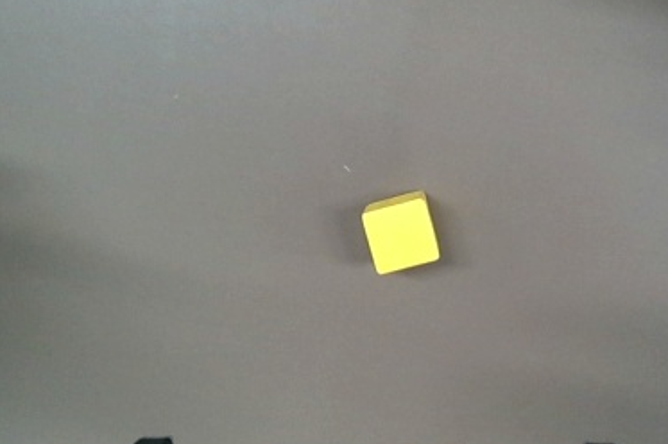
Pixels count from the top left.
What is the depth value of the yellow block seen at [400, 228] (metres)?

0.527 metres.

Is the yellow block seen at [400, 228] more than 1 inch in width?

Yep.

